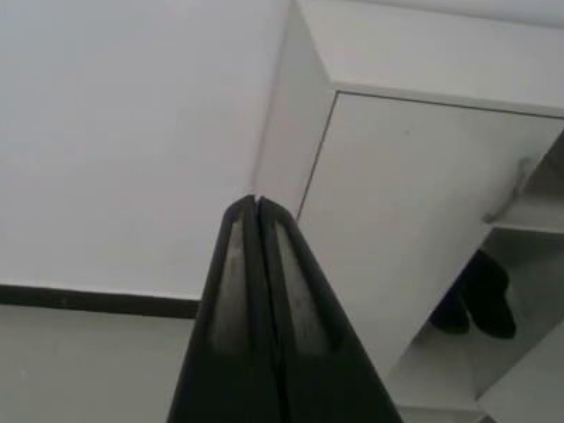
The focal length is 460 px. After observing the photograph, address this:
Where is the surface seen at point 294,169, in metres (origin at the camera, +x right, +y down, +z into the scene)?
(0.014, -0.052, 0.579)

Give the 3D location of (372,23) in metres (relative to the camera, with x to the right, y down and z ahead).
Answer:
(0.110, -0.237, 0.609)

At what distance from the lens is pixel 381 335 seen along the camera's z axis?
2.503 ft

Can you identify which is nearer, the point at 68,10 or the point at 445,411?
the point at 68,10

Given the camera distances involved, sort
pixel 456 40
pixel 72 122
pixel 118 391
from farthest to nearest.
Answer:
pixel 118 391 > pixel 72 122 > pixel 456 40

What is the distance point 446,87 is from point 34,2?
0.57 metres

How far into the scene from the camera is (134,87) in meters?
0.74

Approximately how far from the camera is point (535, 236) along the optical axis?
0.92 m

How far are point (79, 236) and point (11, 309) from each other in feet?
1.02

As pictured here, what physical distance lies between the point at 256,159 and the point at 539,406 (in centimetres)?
68.7

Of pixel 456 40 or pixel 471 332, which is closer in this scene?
pixel 456 40

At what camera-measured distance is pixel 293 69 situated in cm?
61.7

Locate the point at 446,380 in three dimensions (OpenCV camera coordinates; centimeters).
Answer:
(35.0, 36.5, 103.1)

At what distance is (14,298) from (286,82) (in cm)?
84.3

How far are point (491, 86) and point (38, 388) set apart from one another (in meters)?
1.00

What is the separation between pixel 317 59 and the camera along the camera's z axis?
50.3cm

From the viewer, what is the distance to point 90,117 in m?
0.76

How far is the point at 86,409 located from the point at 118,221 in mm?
415

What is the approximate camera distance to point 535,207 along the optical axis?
77.1cm

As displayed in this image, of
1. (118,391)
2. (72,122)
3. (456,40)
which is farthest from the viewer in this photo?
(118,391)

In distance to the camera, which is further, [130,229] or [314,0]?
[130,229]

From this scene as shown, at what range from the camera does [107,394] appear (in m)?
0.96

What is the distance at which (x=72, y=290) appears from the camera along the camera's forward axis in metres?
1.04
